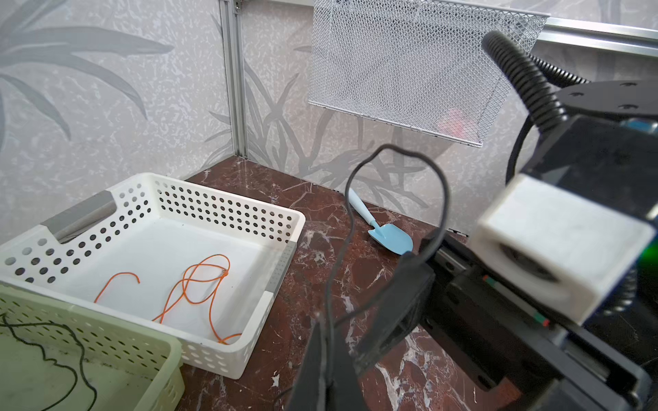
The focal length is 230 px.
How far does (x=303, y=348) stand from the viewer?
295 millimetres

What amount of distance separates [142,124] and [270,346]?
0.47m

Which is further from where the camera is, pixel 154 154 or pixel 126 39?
pixel 154 154

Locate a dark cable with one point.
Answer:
(448, 199)

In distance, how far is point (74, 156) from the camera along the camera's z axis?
1.247ft

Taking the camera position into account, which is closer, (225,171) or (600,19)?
(600,19)

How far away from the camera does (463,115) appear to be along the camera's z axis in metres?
0.42

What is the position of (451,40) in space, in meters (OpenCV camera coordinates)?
(0.224, -0.278, 0.417)

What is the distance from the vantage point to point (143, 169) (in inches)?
19.30

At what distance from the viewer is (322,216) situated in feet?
1.69

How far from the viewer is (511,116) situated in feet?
1.52

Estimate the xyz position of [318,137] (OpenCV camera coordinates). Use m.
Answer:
(-0.026, -0.175, 0.640)

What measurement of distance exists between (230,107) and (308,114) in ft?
0.76

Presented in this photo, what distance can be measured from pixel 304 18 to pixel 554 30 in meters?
0.46

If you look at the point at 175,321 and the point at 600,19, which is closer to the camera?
the point at 175,321

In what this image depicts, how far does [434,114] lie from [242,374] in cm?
48.5

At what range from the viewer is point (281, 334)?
11.97 inches

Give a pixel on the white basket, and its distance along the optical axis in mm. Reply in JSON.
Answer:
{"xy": [227, 210], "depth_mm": 398}

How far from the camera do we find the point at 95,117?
39.2 centimetres
